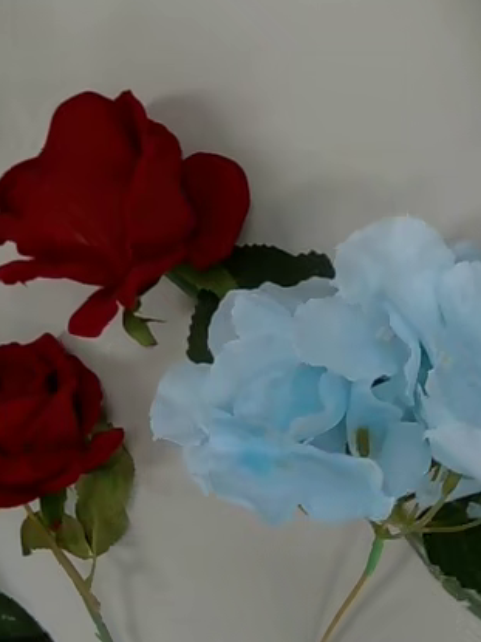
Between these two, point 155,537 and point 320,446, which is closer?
point 320,446

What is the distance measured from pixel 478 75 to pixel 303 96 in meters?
0.06

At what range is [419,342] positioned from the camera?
0.17 metres

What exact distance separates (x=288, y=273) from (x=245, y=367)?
0.208 feet

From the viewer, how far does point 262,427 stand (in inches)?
7.11

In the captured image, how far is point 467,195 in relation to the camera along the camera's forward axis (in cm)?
20.3

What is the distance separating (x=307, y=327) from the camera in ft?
0.59

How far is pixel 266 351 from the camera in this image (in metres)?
0.18

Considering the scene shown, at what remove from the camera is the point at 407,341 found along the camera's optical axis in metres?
0.17

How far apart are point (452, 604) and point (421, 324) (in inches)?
6.35

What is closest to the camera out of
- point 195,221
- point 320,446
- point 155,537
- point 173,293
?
point 320,446

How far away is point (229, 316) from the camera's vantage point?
215 mm

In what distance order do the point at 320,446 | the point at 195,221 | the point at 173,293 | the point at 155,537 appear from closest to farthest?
the point at 320,446 → the point at 195,221 → the point at 173,293 → the point at 155,537

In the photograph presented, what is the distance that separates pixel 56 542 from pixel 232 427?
0.657 ft

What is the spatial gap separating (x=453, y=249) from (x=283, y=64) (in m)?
0.09

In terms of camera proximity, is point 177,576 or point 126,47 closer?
point 126,47

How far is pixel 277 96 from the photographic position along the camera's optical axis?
0.731 feet

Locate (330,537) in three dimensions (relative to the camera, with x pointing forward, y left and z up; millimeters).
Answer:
(281, -43, -103)

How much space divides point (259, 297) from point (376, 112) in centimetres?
7.6

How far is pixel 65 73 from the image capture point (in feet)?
0.86

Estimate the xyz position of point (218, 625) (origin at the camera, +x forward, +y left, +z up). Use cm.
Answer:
(34.2, 1.2, -17.6)

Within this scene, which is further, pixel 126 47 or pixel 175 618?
pixel 175 618

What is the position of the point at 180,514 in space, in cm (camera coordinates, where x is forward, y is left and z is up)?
(32.3, 3.2, -10.4)
